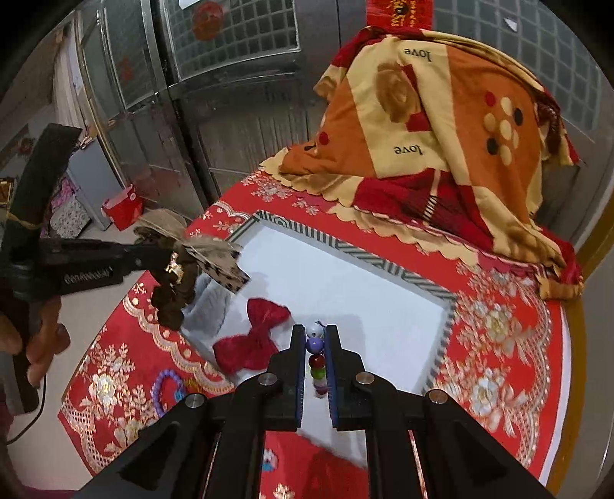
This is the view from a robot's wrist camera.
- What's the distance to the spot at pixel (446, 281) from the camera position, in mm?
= 313
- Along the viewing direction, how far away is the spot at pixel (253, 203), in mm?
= 454
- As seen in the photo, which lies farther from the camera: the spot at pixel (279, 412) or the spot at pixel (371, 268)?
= spot at pixel (371, 268)
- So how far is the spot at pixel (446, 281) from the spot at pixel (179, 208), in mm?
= 1742
